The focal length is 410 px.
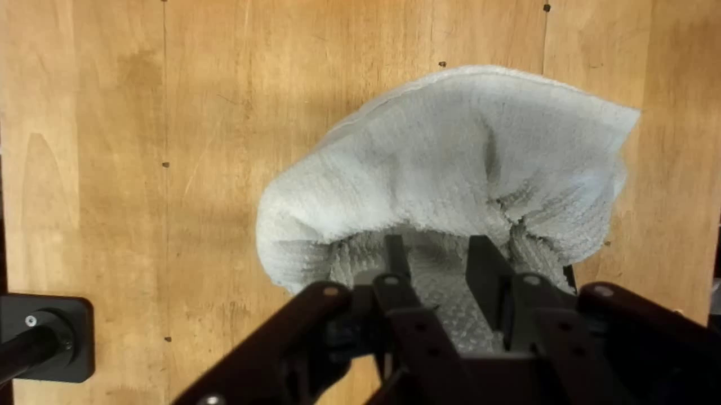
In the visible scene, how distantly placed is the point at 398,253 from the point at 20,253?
1.265 ft

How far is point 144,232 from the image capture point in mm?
357

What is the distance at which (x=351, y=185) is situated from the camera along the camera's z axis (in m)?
0.182

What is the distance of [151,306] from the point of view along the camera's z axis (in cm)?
36.3

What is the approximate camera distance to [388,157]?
0.603 feet

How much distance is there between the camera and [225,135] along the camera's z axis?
0.343 m

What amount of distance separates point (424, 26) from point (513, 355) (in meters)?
0.286

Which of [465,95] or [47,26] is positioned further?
[47,26]

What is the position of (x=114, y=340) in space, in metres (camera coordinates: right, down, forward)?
(-0.221, 0.121, 0.369)

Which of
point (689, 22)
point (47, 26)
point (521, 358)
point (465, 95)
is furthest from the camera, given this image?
point (47, 26)

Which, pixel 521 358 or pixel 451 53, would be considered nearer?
pixel 521 358

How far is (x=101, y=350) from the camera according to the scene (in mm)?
370

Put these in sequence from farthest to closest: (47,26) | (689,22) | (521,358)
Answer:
(47,26) → (689,22) → (521,358)

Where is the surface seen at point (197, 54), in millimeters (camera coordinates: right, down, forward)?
(-134, -123, 338)

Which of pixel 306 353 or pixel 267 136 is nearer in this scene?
pixel 306 353

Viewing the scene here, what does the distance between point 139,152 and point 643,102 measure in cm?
40.6

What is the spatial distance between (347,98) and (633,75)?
0.720 feet

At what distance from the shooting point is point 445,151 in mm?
183

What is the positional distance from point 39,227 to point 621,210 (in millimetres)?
488

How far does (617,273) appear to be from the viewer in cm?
33.0

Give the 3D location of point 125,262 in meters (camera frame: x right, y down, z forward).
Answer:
(-0.207, 0.051, 0.361)

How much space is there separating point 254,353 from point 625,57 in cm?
34.7

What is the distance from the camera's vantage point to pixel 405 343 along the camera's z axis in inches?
3.56
